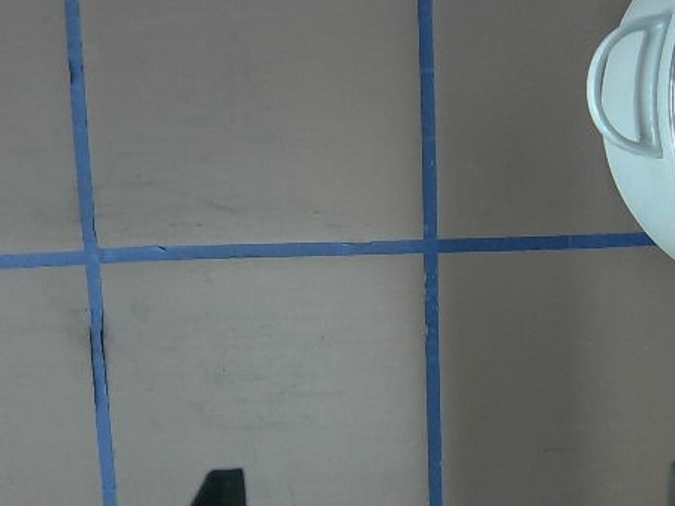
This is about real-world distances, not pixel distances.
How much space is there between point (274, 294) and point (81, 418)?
0.559 ft

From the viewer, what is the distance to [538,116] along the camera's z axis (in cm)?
46.3

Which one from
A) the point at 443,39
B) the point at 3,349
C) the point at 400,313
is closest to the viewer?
the point at 443,39

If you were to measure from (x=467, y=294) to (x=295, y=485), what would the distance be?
0.624ft

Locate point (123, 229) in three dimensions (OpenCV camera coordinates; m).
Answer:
(-0.150, -0.017, 0.504)

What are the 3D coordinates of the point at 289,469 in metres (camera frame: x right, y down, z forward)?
(-0.034, 0.158, 0.519)

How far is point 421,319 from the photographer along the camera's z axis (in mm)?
492

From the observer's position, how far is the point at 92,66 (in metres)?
0.489

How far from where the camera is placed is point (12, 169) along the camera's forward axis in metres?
0.505

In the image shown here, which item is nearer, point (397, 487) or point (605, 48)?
point (605, 48)

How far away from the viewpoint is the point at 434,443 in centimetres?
50.5

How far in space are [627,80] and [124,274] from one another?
360 millimetres

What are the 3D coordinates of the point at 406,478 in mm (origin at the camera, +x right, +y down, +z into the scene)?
(51, 165, 511)

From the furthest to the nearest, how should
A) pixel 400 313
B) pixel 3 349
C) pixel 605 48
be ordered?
pixel 3 349 > pixel 400 313 > pixel 605 48

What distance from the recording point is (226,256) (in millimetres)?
499

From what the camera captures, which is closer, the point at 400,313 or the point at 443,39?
the point at 443,39

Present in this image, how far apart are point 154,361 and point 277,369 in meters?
0.089

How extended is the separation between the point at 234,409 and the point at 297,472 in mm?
65

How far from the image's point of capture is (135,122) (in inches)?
19.36

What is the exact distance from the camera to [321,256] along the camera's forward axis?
49.3 centimetres

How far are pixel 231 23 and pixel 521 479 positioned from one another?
38.5cm

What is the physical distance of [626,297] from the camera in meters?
0.476
